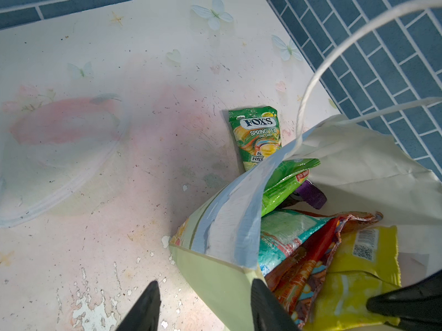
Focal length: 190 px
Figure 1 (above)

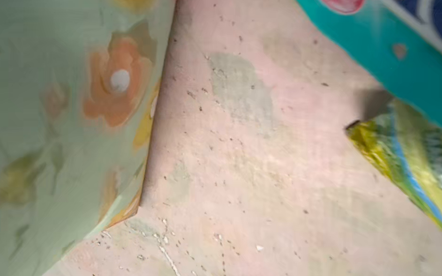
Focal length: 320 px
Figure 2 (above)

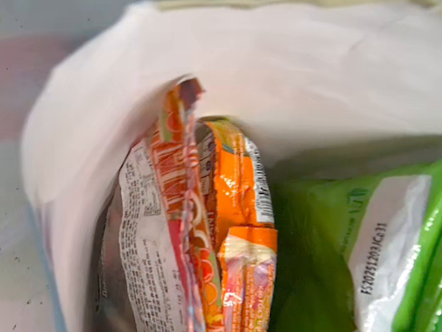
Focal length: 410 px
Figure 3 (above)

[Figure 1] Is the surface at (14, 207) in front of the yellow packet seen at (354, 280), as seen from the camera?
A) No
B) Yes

A

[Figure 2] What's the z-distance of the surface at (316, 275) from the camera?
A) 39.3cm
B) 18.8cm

B

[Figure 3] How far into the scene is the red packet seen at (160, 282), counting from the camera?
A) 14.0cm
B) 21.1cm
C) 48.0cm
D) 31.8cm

A

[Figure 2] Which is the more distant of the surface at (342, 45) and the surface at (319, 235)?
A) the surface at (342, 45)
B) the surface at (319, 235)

B

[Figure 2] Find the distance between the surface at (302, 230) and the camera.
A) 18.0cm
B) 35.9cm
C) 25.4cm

A

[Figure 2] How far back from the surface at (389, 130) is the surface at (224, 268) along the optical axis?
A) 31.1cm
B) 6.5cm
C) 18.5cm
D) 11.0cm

D

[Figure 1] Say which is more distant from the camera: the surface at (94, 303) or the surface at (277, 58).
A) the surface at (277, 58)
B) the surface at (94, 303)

A

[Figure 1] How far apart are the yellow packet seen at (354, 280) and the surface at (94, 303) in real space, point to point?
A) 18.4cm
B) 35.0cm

B

